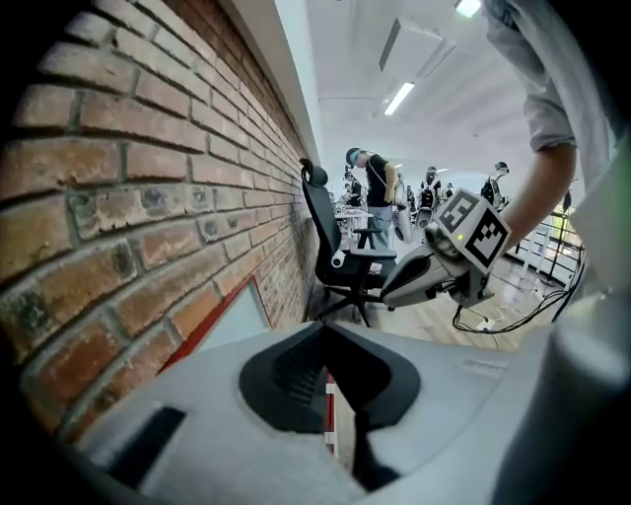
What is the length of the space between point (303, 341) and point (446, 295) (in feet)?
5.74

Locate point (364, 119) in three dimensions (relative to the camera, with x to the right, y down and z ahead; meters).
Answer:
(1.114, -3.118, 2.816)

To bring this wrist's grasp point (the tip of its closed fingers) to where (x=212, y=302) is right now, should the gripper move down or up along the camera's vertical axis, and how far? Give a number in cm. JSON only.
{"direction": "down", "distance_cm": 5.3}

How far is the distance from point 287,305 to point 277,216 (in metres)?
0.45

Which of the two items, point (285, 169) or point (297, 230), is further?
point (297, 230)

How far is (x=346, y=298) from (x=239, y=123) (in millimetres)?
1212

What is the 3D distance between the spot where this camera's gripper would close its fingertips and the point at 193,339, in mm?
254

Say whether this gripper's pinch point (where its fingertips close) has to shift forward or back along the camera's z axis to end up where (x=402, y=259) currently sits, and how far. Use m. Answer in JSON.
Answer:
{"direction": "forward", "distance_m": 0.131}

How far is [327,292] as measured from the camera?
1.45 metres

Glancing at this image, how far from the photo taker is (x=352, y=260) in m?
1.06

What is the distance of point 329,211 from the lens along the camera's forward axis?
1111 mm

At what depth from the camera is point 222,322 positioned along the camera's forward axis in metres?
0.27

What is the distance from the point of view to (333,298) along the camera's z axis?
1.40 m

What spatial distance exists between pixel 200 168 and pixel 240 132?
0.21 m

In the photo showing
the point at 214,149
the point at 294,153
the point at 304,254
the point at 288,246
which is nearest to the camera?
the point at 214,149

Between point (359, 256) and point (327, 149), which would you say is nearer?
point (359, 256)

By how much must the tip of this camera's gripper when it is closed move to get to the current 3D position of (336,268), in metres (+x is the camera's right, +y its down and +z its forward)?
(0.120, 0.080, 0.895)

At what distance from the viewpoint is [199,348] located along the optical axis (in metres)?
0.19

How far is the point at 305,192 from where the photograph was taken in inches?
30.54

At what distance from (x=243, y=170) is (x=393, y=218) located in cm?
154.9

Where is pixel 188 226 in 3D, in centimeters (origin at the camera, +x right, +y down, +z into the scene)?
(-22.1, -3.9, 20.6)

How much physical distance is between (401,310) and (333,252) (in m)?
0.81

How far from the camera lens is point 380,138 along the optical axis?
3.18 m

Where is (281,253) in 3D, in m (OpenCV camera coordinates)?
(-0.174, 0.023, 0.697)

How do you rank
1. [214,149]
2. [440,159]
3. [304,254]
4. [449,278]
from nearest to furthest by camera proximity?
[449,278], [214,149], [304,254], [440,159]

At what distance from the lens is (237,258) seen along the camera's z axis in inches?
13.82
